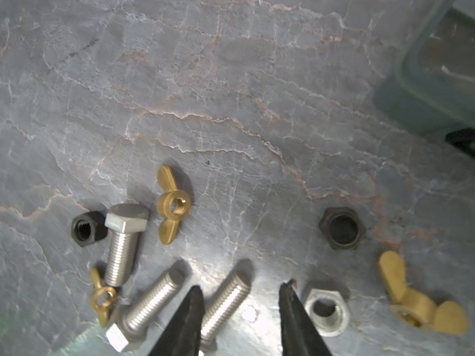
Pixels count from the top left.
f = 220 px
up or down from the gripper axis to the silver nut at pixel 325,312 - Down
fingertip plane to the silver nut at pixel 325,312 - 2.1 centimeters
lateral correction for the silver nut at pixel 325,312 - Right
